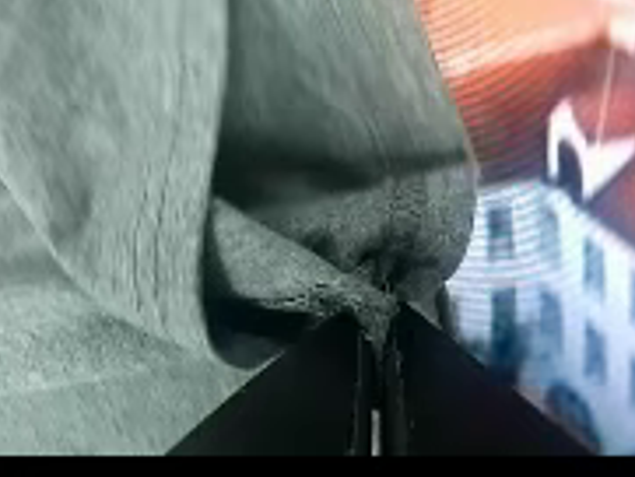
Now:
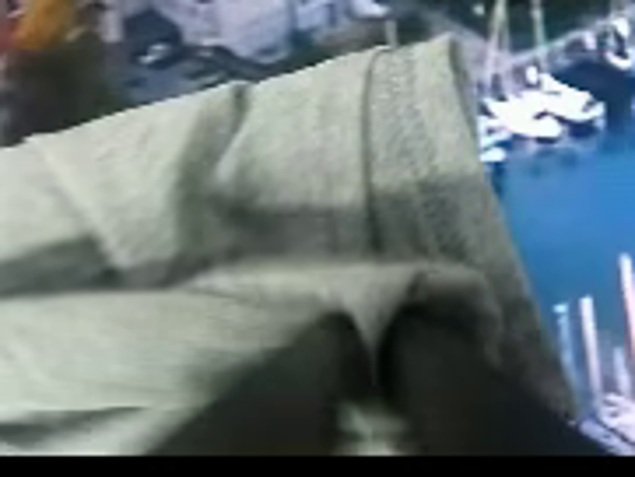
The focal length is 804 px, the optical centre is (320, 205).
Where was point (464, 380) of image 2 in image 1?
on the gripper
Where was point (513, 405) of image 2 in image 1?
on the gripper
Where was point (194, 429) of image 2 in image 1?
on the gripper
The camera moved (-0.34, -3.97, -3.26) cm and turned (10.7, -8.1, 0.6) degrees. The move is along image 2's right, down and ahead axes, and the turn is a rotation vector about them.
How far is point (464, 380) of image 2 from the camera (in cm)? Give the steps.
Same point in image 1: it moves with the camera, so can't triangulate
Estimated depth ≈ 12.4 cm
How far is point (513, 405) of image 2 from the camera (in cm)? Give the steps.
Same point in image 1: it moves with the camera, so can't triangulate
Estimated depth ≈ 11.4 cm
